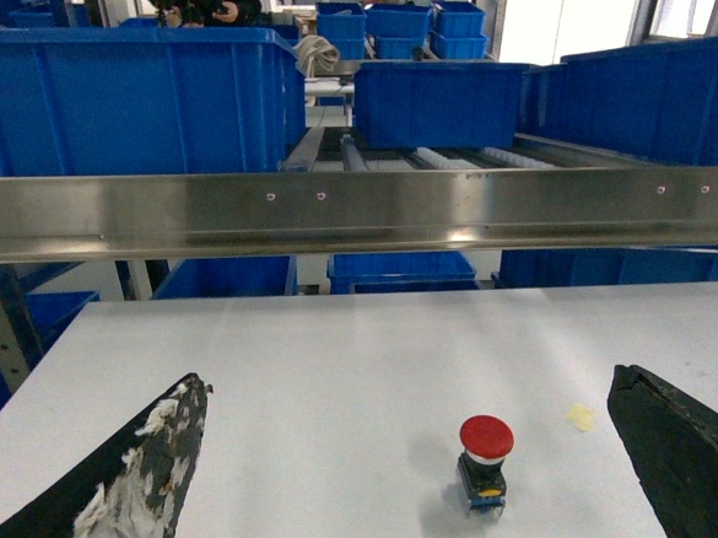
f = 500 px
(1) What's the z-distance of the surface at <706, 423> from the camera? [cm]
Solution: 7.9
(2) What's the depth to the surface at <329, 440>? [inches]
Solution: 17.4
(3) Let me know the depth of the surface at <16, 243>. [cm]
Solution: 57.2
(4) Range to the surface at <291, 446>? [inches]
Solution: 17.2
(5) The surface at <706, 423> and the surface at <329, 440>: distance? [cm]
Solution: 39.5
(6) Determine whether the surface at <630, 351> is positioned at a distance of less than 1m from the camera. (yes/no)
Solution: Yes.
